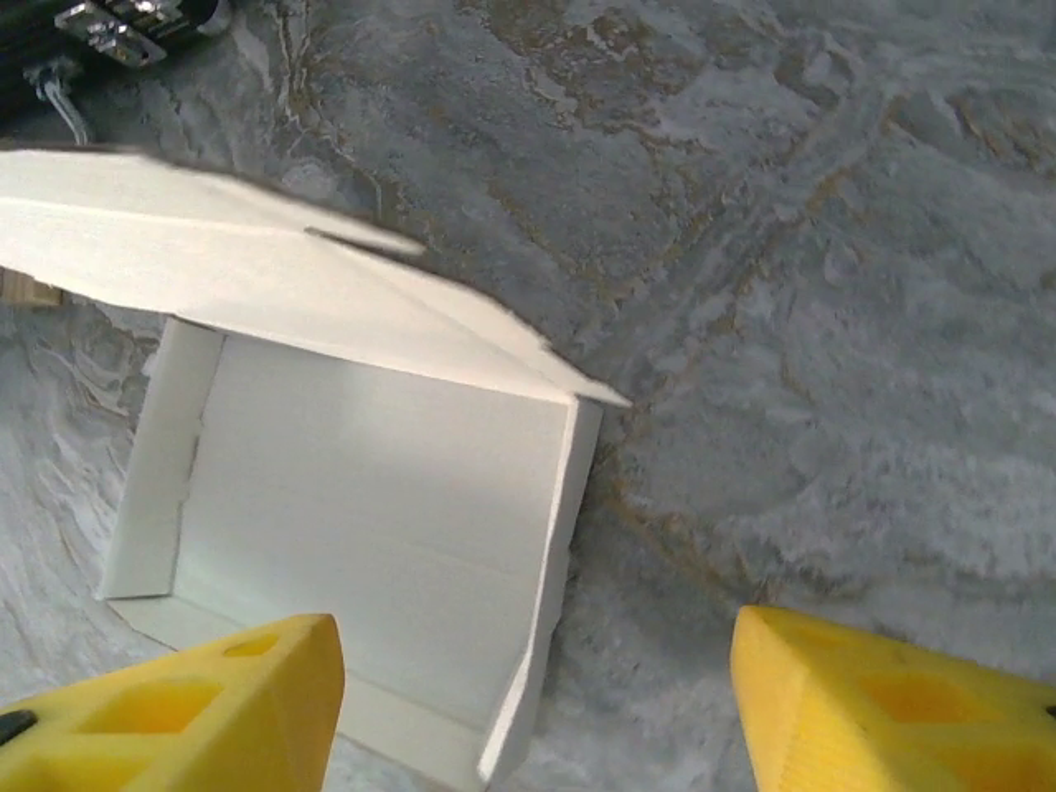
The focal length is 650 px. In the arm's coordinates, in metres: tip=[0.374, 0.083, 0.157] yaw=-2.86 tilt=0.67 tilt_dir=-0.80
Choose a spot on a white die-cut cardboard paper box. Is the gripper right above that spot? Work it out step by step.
White die-cut cardboard paper box: pixel (365, 446)
Spot straight below the gripper: (679, 549)
Offset right in the picture ≈ -0.130 m
Offset up in the picture ≈ 0.041 m
Picture right, in the arm's axes = (cos(yaw), sin(yaw)) = (cos(-2.86), sin(-2.86)) = (-0.961, -0.278)
Picture up, in the arm's axes = (-sin(yaw), cos(yaw)) = (0.278, -0.961)
Move = offset right * picture right + offset up * picture up = -0.130 * (-0.961, -0.278) + 0.041 * (0.278, -0.961) = (0.136, -0.003) m
New position = tip + move = (0.374, 0.083) + (0.136, -0.003) = (0.510, 0.080) m
Distance to move = sqrt(0.136^2 + (-0.003)^2) = 0.136 m
Lined up (within 0.02 m)? 0.136 >= 0.02, so no
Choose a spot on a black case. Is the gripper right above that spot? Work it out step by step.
Black case: pixel (104, 37)
Spot straight below the gripper: (679, 549)
Offset right in the picture ≈ -0.254 m
Offset up in the picture ≈ 0.241 m
Picture right, in the arm's axes = (cos(yaw), sin(yaw)) = (cos(-2.86), sin(-2.86)) = (-0.961, -0.278)
Picture up, in the arm's axes = (-sin(yaw), cos(yaw)) = (0.278, -0.961)
Move = offset right * picture right + offset up * picture up = -0.254 * (-0.961, -0.278) + 0.241 * (0.278, -0.961) = (0.311, -0.161) m
New position = tip + move = (0.374, 0.083) + (0.311, -0.161) = (0.685, -0.078) m
Distance to move = sqrt(0.311^2 + (-0.161)^2) = 0.350 m
Lined up (within 0.02 m)? 0.350 >= 0.02, so no
